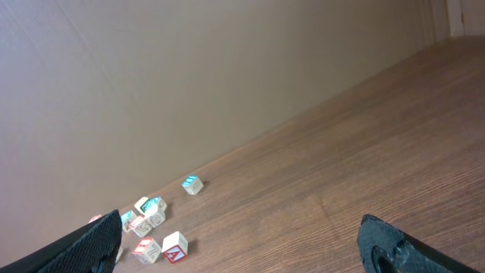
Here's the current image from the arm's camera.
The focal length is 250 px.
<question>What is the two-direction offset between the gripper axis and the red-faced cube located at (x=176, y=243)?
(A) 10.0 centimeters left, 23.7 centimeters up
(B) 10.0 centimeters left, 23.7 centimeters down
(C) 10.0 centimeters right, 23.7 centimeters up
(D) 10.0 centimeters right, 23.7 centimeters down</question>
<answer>B</answer>
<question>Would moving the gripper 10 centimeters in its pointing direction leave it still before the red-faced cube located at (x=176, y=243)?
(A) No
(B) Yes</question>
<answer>B</answer>
